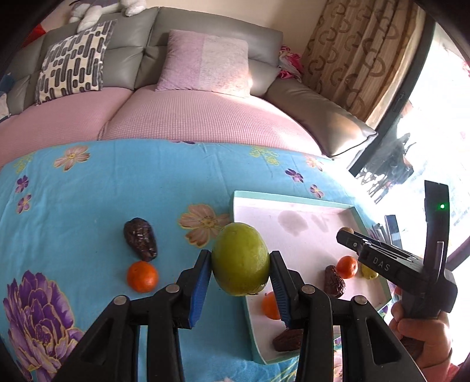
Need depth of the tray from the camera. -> Somewhere near 12 inches.
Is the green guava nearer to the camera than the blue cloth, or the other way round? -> The green guava is in front.
